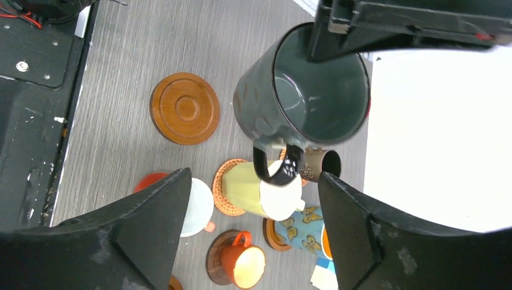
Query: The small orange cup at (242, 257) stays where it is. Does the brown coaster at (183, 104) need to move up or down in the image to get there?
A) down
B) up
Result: A) down
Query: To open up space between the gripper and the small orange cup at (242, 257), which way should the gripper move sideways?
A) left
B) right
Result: B) right
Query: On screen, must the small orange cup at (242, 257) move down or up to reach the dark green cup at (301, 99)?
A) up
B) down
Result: A) up
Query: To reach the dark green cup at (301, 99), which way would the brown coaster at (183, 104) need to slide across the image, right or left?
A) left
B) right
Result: B) right
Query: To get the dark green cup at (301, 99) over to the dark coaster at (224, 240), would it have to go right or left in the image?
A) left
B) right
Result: A) left
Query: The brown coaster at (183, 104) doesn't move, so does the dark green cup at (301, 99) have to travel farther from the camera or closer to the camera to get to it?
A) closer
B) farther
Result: B) farther
